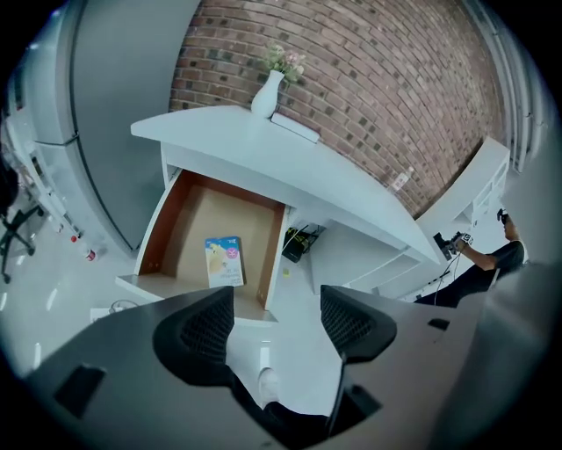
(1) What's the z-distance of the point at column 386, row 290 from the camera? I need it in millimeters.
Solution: It's roughly 1195mm from the lens.
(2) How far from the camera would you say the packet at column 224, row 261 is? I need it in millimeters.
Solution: That's 343mm.
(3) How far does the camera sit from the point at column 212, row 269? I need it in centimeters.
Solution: About 32.9cm from the camera.
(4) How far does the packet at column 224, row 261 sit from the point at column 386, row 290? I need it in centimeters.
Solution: The distance is about 175.2cm.
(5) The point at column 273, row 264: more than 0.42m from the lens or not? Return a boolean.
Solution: false
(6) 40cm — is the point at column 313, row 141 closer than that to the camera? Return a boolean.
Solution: false
